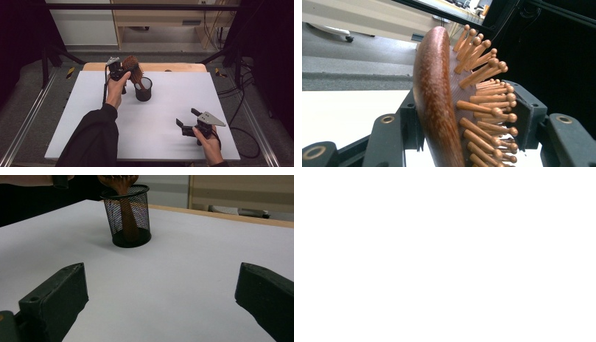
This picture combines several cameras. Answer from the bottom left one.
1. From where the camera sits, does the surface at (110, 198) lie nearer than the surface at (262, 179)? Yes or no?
Yes.
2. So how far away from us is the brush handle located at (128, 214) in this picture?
I'd estimate 28.7 cm.
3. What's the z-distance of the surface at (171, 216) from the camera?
Maybe 43.8 cm.
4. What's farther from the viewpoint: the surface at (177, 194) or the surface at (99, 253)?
It's the surface at (177, 194).
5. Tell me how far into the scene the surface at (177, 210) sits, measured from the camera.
About 50.6 cm from the camera.
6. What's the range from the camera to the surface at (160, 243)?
Looks like 31.6 cm.
